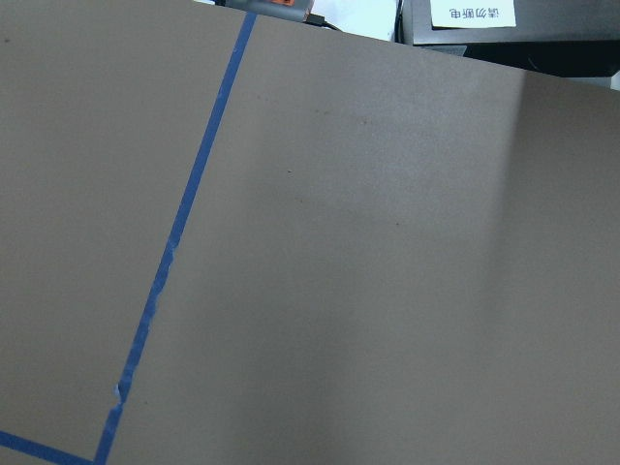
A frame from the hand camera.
Could you check if pixel (278,243) is closer to the camera than 20 cm? True or false?
Answer:
False
Would you say pixel (165,48) sits under 84 cm away from the camera? True or false?
Answer:
True
what depth is pixel (502,293) at
Use centimeters.
Answer:
Around 35.3 cm.
What is the depth value of pixel (346,408) in centimeters?
Answer:
Roughly 34.2 cm.
In three-dimensional space, how far apart are pixel (502,293) and pixel (593,414) in centimeters?
Answer:
About 10.9 cm, straight-line.
how far apart pixel (108,374) and pixel (364,404)
Use centimeters.
Answer:
Roughly 20.2 cm.
